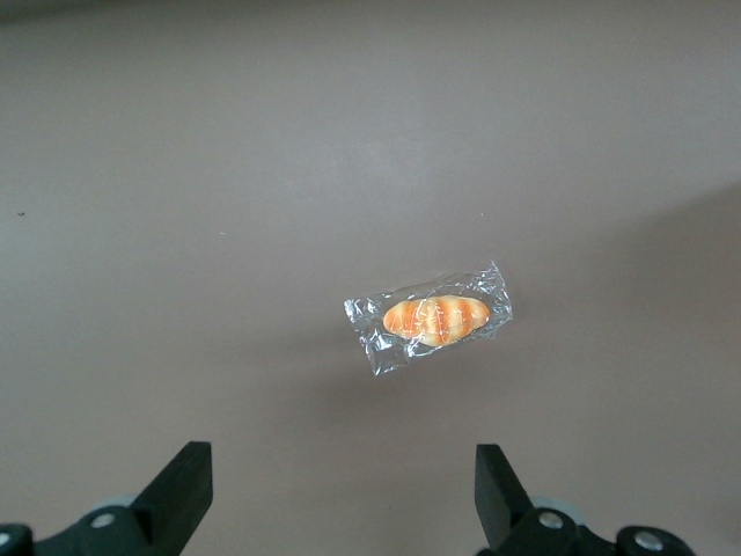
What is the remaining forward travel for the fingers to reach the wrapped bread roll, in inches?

Roughly 15.9 inches

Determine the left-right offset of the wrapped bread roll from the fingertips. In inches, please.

3.5 inches right

